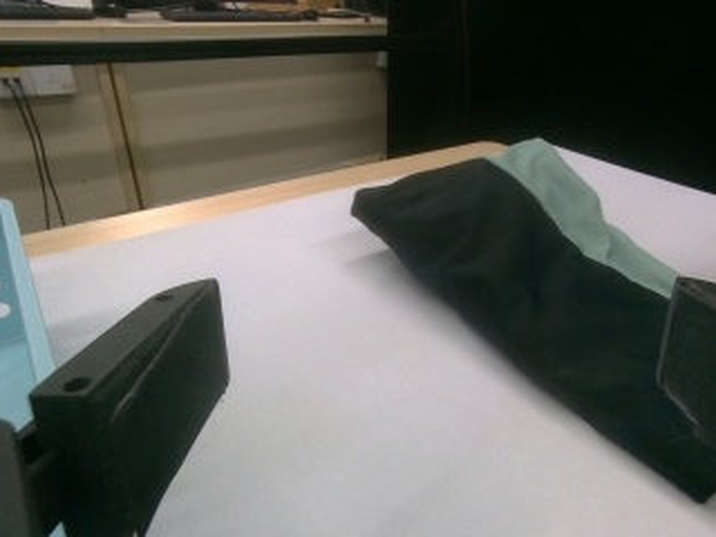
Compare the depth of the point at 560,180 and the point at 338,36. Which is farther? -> the point at 338,36
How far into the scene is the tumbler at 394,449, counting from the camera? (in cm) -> no tumbler in view
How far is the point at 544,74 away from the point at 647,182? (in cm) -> 94.7 cm
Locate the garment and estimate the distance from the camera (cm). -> 522,291, 28.0 cm
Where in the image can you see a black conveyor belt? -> black conveyor belt not found
